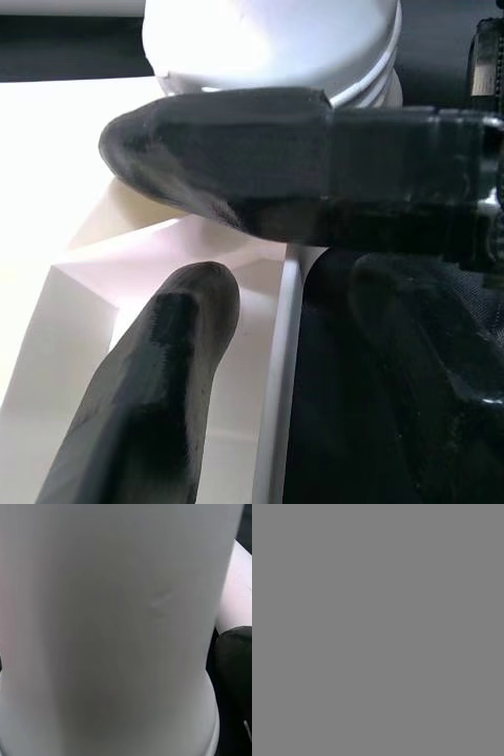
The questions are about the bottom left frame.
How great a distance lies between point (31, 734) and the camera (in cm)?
6.1

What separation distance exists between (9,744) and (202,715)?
0.129ft

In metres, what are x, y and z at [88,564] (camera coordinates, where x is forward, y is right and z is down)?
(0.054, -0.006, -0.011)

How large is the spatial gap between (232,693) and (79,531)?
5.0 centimetres

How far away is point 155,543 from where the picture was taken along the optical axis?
54 mm

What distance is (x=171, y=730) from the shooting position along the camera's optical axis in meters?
0.063

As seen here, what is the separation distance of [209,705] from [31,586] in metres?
0.046

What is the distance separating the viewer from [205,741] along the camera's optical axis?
0.071 meters

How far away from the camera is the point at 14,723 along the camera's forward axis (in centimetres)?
6.2

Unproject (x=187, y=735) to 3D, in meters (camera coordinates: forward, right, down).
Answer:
(0.066, 0.012, 0.020)

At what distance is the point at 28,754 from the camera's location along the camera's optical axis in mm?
61

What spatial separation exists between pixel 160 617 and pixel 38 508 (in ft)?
0.091

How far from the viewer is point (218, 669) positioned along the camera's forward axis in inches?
3.26

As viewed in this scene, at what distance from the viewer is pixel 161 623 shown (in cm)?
6.0

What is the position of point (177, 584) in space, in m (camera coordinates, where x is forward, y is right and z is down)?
(0.059, 0.009, -0.008)

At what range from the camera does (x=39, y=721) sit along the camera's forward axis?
60mm
